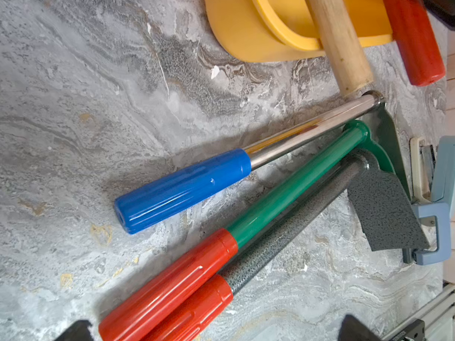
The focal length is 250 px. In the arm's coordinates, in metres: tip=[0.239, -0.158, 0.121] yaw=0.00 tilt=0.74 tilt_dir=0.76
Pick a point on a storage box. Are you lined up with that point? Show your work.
Storage box: at (234, 33)
Spot straight below the gripper: (132, 260)
Error right in the image: about 0.064 m
Error up in the image: about 0.160 m
Image right, in the arm's axes = (cos(yaw), sin(yaw)) = (cos(0.00), sin(0.00)) = (1.000, 0.000)
Image up, in the arm's axes = (-sin(yaw), cos(yaw)) = (0.000, 1.000)
Move = error right * image right + error up * image up = 0.064 * (1.000, 0.000) + 0.160 * (0.000, 1.000) = (0.064, 0.160) m
New position = tip + move = (0.239, -0.158) + (0.064, 0.160) = (0.303, 0.002) m
Length of the move = sqrt(0.064^2 + 0.160^2) = 0.172 m
Lined up (within 0.02 m)? 0.172 >= 0.02, so no
